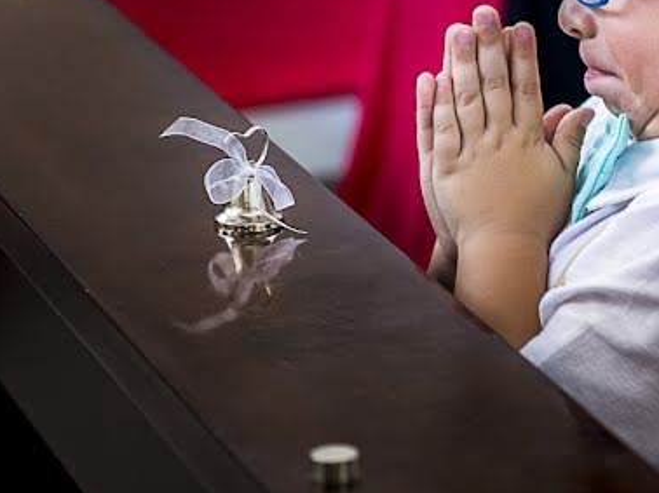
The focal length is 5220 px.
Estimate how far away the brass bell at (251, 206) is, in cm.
247.7
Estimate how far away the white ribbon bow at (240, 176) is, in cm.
249.7
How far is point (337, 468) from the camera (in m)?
2.227
